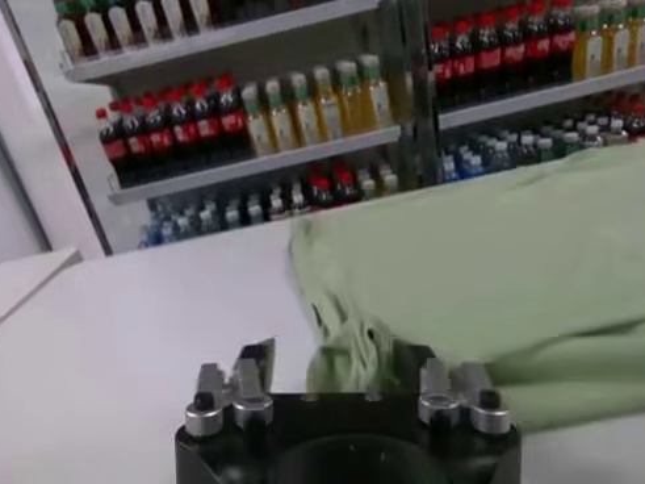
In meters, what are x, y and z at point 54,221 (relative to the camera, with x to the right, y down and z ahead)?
(-1.343, -0.102, 2.109)

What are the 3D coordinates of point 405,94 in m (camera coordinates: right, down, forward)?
(0.224, -0.402, 1.196)

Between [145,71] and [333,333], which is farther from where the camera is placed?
[145,71]

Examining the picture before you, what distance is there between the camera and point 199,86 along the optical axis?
1243 millimetres

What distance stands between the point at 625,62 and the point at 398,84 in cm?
67.7

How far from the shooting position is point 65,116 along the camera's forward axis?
1.186 meters

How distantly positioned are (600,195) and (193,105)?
1.105m

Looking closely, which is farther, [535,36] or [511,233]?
[535,36]

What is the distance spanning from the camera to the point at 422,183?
1.256m

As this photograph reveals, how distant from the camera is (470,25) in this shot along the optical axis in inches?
49.49

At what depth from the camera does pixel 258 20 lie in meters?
1.167

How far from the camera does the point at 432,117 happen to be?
118.6 cm

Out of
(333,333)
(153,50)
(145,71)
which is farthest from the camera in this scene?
(145,71)

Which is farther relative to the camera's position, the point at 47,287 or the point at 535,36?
the point at 535,36

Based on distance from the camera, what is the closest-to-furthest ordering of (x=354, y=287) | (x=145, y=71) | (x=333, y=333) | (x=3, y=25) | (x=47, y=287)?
(x=333, y=333) < (x=354, y=287) < (x=47, y=287) < (x=145, y=71) < (x=3, y=25)

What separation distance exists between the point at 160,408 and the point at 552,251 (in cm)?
31.4

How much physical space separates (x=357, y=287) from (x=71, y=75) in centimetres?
122.4

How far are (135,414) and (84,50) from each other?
1.266 meters

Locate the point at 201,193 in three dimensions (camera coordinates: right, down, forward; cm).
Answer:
(-44.0, -17.3, 156.1)

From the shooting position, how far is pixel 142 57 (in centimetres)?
118.4

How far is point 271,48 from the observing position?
4.784 ft

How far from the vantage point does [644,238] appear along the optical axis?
0.346m

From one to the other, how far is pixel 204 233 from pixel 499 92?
0.999 m
